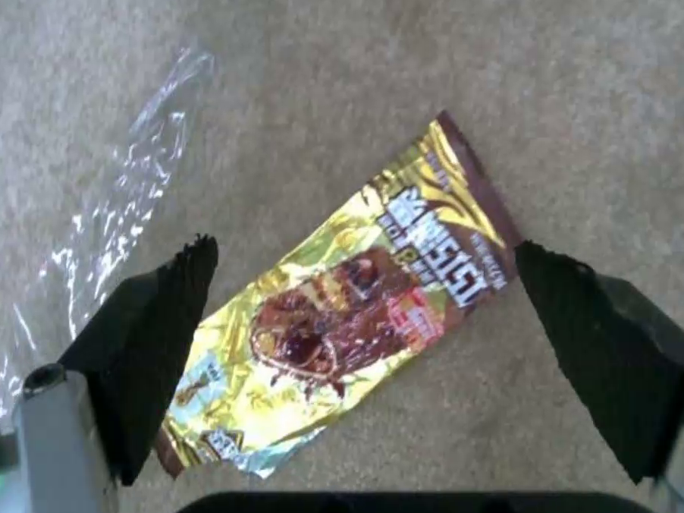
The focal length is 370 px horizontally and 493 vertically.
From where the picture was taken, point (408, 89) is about 0.229 metres away.
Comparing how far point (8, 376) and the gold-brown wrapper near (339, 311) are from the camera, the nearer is the gold-brown wrapper near (339, 311).
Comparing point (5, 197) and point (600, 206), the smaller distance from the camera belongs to point (600, 206).
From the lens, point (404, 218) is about 0.202 metres away.
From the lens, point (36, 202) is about 0.256 metres away.
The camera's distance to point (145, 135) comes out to 0.250 metres.
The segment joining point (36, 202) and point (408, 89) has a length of 0.263 metres.
